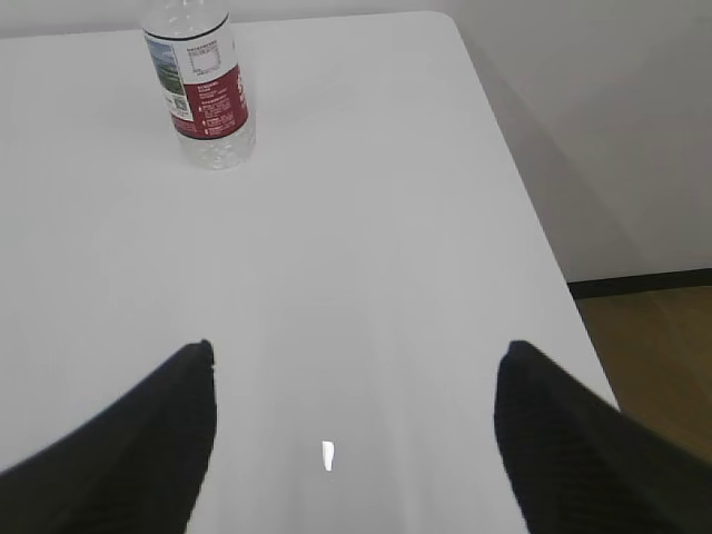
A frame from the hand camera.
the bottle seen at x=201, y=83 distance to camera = 15.7 in.
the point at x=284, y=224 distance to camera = 17.1 in.
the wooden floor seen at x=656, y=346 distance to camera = 49.9 in.
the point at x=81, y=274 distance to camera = 15.9 in.
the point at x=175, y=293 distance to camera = 15.5 in.
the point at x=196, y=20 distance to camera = 14.5 in.
